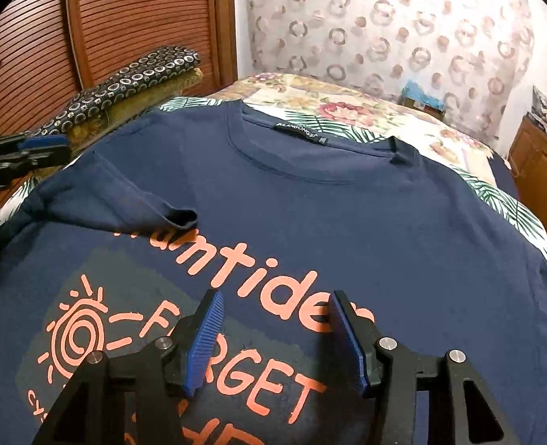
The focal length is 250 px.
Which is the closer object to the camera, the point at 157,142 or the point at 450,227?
the point at 450,227

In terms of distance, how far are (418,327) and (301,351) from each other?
0.069 meters

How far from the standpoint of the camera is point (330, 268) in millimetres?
144

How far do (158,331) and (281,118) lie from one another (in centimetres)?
24.9

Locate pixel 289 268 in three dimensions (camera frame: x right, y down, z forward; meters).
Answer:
(0.010, 0.027, 0.145)

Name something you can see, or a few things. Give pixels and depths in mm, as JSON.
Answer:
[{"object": "shirt", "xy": [357, 221], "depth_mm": 168}]

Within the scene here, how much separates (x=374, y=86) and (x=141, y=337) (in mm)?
1967

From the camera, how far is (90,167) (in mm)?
205

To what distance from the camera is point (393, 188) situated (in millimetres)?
193

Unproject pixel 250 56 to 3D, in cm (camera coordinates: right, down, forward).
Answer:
(-19.7, -143.2, 179.8)

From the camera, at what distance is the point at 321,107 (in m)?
0.943

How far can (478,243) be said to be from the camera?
152 mm

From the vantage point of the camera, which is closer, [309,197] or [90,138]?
[309,197]

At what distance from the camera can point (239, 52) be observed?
1.709 m

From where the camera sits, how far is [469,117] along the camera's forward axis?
4.168ft

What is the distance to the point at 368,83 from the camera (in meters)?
1.548

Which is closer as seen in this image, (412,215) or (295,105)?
(412,215)

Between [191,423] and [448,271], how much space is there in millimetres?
180
